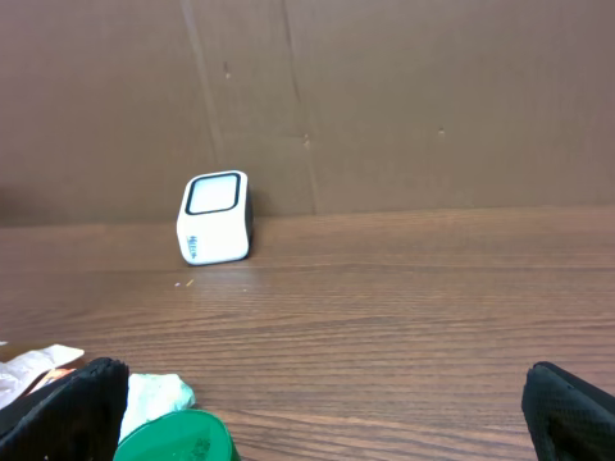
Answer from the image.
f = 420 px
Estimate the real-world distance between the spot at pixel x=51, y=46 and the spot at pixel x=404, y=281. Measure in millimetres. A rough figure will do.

around 651 mm

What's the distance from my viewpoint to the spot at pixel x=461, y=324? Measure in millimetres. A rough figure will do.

around 375 mm

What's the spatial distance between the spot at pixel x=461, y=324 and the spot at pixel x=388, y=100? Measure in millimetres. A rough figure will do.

around 317 mm

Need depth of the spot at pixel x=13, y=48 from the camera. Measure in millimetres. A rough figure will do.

around 693 mm

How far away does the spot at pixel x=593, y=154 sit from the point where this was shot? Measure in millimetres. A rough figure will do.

around 516 mm

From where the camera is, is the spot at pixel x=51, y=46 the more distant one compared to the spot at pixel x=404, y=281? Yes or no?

yes

